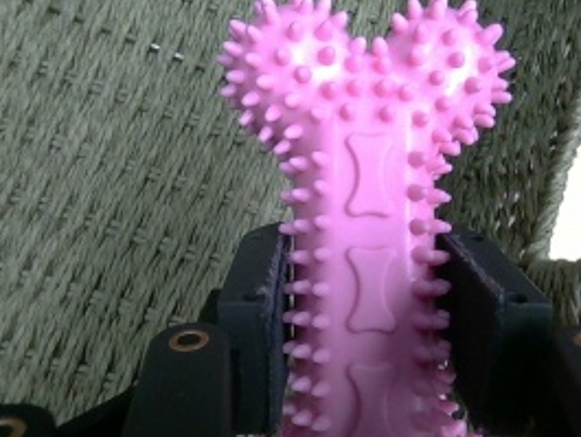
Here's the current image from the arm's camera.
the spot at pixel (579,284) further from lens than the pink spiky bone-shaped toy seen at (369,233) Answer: Yes.
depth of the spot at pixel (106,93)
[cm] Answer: 19.8 centimetres.
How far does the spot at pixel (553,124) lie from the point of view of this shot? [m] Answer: 0.148 metres.
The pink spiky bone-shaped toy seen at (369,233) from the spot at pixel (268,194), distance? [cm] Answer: 12.8 centimetres.
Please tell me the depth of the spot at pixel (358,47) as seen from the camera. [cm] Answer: 7.8 centimetres.
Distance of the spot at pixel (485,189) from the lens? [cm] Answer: 18.1 centimetres.
